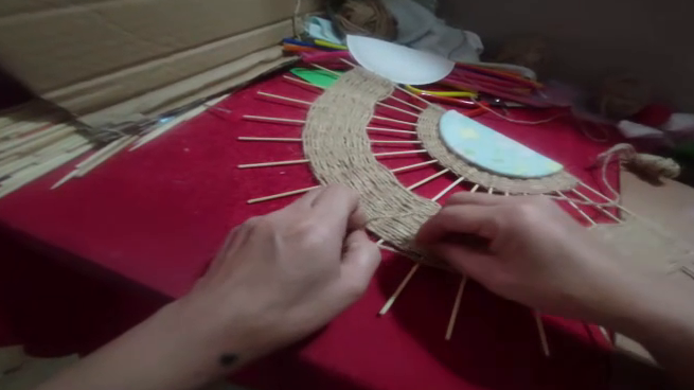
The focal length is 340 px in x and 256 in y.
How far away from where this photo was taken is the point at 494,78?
1.300 feet

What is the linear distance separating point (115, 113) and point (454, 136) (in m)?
0.268

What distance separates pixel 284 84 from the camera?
36.7cm

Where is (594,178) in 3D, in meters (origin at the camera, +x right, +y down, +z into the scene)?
(0.253, -0.022, 0.304)

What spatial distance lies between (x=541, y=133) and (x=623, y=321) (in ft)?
1.016

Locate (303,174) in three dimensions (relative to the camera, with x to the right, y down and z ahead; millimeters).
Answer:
(-32, -22, 278)

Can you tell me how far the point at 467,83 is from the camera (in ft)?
1.296

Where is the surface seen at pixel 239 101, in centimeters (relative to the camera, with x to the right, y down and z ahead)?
(-9.7, -11.6, 33.6)

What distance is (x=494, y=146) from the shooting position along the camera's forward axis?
29.5cm

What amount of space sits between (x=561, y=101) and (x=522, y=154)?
231mm

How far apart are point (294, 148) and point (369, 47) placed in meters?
0.213

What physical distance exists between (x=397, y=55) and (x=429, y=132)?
159 millimetres

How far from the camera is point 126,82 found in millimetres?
281

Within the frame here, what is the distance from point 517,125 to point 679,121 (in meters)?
0.243

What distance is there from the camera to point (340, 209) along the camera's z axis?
176 mm

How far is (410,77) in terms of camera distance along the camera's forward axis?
38.4 cm

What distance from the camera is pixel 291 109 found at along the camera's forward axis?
336mm

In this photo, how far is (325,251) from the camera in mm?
159
